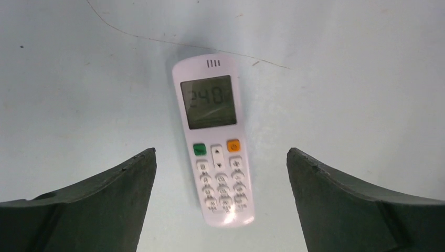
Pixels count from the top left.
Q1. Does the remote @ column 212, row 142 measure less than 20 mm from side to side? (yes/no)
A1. no

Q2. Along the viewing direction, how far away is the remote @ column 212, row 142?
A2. It's 172 mm away.

